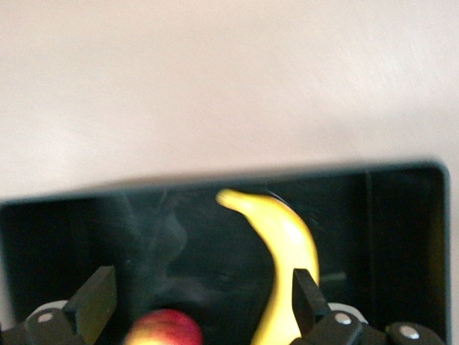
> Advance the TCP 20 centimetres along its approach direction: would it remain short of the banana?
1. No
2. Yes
1. No
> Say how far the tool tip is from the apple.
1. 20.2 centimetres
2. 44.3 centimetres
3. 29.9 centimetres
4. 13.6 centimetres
4. 13.6 centimetres
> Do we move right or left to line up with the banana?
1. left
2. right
2. right
